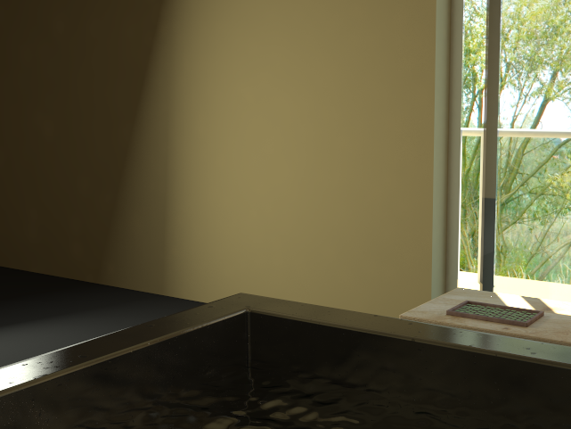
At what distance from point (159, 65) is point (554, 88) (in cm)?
228

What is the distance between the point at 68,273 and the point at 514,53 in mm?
3249

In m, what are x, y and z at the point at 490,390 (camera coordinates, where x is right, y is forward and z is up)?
(0.33, 1.25, -0.28)

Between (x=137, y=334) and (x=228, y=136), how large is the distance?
10.1ft

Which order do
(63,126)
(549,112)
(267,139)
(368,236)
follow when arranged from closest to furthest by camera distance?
(549,112) → (368,236) → (267,139) → (63,126)

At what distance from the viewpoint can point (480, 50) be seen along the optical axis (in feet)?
12.0

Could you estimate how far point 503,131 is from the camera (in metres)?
3.63

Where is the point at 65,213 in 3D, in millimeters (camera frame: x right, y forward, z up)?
(-1441, 5272, 7)

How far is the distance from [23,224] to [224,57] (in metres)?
2.11

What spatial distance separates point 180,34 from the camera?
4.50m

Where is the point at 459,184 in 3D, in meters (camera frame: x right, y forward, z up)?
(0.84, 3.78, 0.15)

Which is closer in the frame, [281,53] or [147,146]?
[281,53]

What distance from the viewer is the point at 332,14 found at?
3900 mm

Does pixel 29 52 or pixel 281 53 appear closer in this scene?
pixel 281 53

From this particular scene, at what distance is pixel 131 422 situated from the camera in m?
1.29

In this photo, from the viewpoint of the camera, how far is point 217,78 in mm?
4381

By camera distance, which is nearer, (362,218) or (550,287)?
(550,287)

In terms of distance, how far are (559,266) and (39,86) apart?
3.52 metres

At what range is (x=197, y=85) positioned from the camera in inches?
176

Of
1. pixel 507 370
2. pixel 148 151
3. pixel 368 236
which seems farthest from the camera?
pixel 148 151

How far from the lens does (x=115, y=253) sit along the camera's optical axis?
5.03m

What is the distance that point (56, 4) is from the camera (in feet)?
16.7

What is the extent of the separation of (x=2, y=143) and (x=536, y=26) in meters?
3.75
